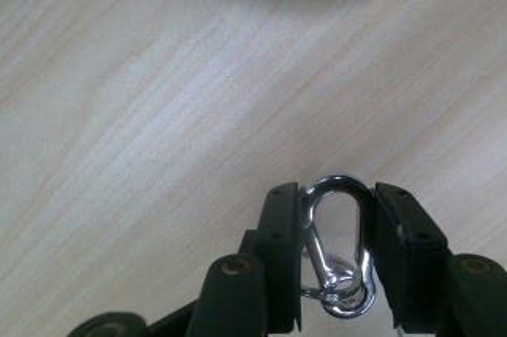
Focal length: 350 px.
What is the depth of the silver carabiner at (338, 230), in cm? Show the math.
Actual span: about 4.9 cm
Edges: (338, 176), (338, 317)
Span in pixels = 317 - 176 = 141 px
Depth = focal length * actual span / span in pixels = 350 * 4.9 / 141 = 12.2 cm
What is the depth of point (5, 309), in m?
0.14
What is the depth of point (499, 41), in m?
0.14
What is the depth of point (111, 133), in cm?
13.0
